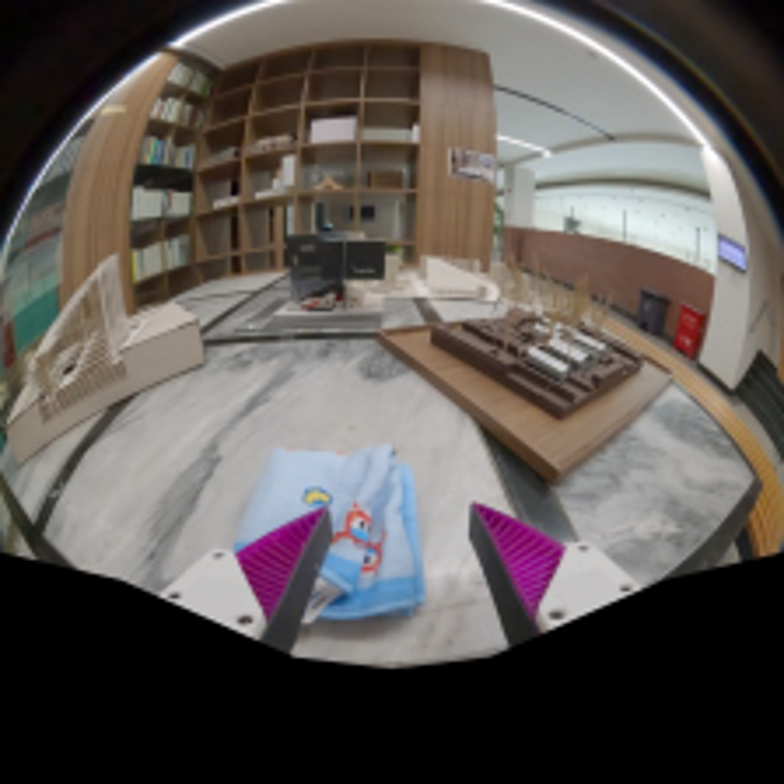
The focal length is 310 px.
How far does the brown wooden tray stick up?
2.1 centimetres.

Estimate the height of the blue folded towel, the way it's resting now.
4.6 centimetres.

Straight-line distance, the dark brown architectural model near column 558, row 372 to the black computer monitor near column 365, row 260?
49.6 centimetres.

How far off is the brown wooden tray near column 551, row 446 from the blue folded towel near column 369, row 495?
22.1 centimetres.

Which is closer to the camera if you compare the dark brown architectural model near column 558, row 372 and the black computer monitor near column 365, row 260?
The dark brown architectural model.

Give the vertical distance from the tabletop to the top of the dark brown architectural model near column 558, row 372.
5.3 centimetres.

